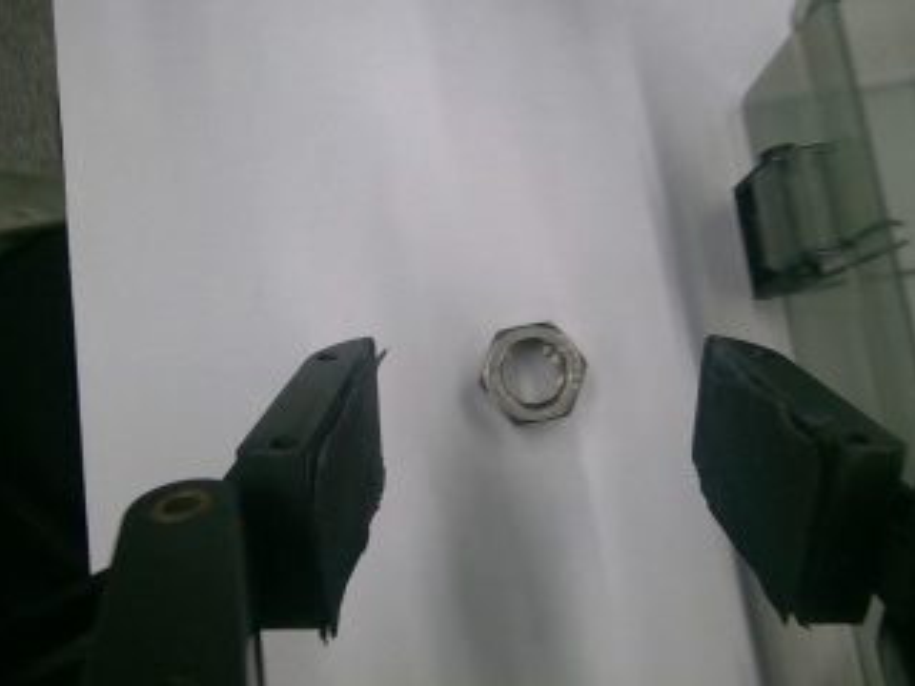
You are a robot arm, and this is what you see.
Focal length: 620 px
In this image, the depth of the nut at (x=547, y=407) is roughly 13 centimetres.
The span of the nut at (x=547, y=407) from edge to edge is 2 centimetres.
